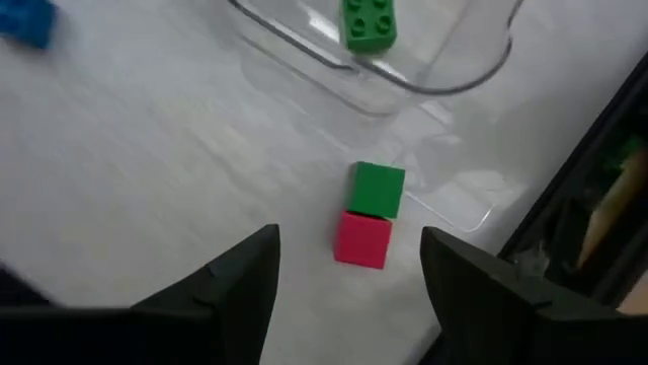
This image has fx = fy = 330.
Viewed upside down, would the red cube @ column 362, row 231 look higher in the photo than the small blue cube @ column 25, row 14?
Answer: yes
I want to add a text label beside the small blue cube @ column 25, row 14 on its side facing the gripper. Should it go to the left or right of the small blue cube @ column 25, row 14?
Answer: right
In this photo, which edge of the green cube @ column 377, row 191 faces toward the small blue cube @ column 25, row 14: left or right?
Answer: left
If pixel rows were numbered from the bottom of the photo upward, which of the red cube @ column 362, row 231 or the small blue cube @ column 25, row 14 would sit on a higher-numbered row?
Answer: the small blue cube
